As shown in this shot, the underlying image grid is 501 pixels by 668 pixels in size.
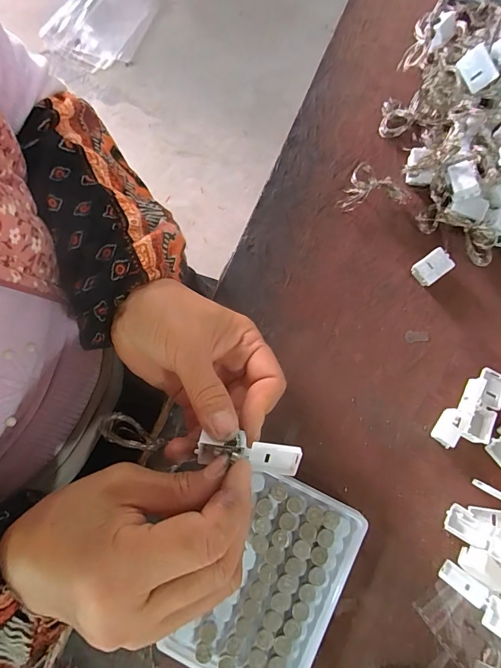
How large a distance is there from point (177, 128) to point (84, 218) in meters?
1.081

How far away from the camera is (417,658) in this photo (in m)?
0.258

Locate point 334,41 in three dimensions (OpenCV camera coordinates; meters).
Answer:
(0.078, -0.271, 0.350)

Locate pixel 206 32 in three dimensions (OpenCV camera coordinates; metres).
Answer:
(-0.146, -1.008, 1.262)

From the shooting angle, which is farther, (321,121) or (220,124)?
(220,124)

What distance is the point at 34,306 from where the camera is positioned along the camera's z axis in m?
0.243

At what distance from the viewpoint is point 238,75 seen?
4.040ft

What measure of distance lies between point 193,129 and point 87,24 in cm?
56.1

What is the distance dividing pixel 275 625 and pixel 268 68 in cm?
143.2

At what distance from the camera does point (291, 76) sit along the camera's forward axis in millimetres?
1199

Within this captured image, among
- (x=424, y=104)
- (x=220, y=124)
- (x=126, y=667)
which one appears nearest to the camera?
(x=126, y=667)

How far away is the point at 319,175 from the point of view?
0.324 metres

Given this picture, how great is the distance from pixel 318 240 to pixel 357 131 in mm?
106

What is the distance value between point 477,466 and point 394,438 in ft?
0.202

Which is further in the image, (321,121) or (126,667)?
(321,121)

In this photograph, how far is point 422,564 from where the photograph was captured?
267mm

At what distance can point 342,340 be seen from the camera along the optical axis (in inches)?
11.75

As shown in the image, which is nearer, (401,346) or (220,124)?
(401,346)

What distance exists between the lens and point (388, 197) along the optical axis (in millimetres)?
308

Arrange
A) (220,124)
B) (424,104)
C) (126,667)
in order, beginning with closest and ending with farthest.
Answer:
(126,667)
(424,104)
(220,124)

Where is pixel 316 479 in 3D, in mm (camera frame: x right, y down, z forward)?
(48, 107, 279)

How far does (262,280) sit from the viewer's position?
0.306 metres

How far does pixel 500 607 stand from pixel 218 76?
143.6 centimetres
